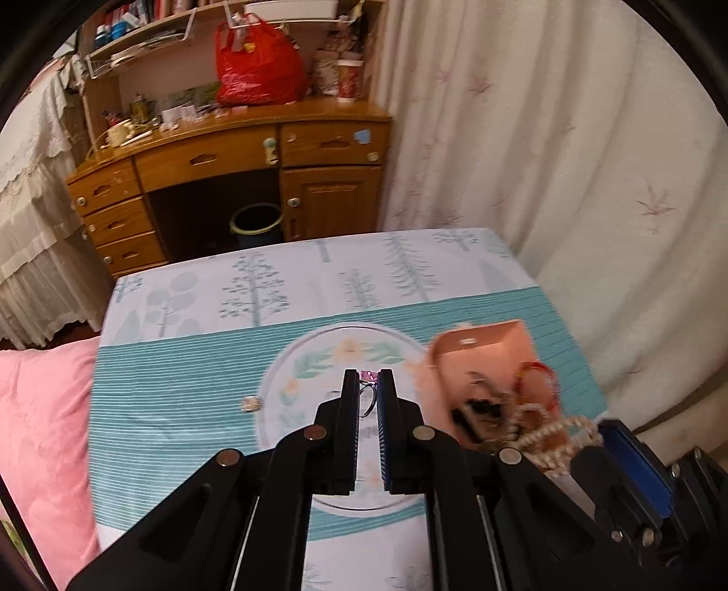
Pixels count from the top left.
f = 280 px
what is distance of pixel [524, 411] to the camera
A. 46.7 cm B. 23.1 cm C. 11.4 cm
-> B
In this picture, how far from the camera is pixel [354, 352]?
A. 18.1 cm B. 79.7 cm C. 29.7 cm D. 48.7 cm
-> C
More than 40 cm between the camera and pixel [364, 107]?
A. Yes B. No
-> A
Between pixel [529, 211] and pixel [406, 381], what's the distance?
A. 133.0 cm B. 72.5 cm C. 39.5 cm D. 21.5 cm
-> C
